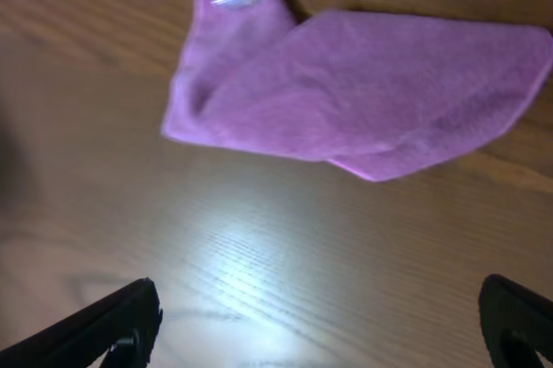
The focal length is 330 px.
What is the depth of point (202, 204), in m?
0.293
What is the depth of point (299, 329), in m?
0.283
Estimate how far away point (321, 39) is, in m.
0.262
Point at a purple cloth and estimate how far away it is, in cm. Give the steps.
Pixel: (373, 92)
Edge pixels: (175, 75), (524, 110)
Apparent span = √((524 - 175)² + (110 - 75)²) = 351 px
Physical span ≈ 27.7 cm
Distance = focal length · physical span / apparent span = 330 · 27.7 / 351 = 26.0 cm
